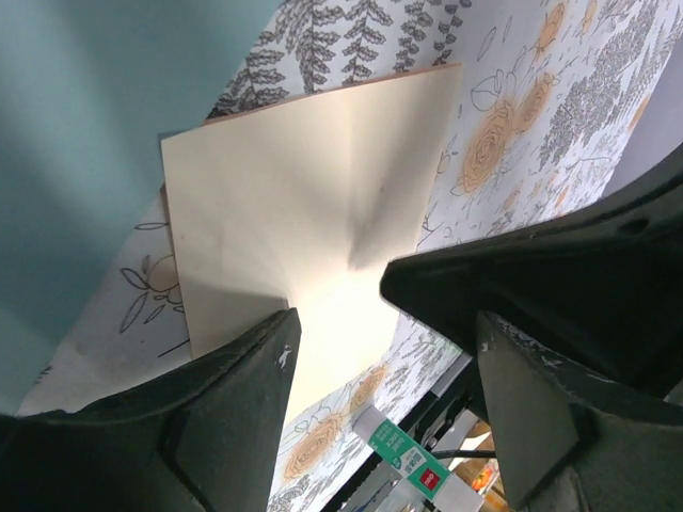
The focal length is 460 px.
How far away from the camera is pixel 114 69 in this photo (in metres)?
0.076

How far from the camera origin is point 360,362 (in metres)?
0.223

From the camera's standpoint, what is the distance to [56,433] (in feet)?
0.154

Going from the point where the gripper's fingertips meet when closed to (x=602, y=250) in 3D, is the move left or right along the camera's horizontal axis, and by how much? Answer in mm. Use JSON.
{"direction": "right", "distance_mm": 62}

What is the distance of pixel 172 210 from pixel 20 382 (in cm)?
4.3

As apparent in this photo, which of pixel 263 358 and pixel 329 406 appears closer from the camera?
pixel 263 358

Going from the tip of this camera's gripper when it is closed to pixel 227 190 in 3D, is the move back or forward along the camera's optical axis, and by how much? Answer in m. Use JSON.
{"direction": "back", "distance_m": 0.041}

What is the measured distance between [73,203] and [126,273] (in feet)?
0.068

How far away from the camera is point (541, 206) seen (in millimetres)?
343

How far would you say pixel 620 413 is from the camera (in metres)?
0.063

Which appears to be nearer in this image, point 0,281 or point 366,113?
point 0,281

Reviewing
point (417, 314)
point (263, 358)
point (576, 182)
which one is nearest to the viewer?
point (263, 358)

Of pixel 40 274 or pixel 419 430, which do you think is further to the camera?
pixel 419 430

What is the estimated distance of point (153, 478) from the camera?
63 mm

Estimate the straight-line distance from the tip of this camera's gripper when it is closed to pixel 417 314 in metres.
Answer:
0.015

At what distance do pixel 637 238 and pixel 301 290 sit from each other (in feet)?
0.331

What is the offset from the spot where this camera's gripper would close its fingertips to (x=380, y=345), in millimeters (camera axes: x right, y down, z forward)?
(7, 25, 85)

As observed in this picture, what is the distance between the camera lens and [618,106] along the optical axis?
36.6 centimetres

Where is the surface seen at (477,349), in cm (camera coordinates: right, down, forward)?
(4.3, 2.9, 14.0)

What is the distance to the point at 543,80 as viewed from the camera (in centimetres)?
21.4

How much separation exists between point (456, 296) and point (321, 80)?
7.9 cm

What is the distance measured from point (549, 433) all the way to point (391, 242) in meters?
0.111

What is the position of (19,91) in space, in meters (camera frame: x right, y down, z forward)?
(-0.045, -0.023, 0.069)

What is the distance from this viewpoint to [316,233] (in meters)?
0.141

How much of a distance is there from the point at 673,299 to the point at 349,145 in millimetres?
101

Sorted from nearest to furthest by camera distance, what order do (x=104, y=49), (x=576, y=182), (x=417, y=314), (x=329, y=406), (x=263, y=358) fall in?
1. (x=104, y=49)
2. (x=263, y=358)
3. (x=417, y=314)
4. (x=329, y=406)
5. (x=576, y=182)

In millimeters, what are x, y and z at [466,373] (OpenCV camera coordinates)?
(124, 117, 441)
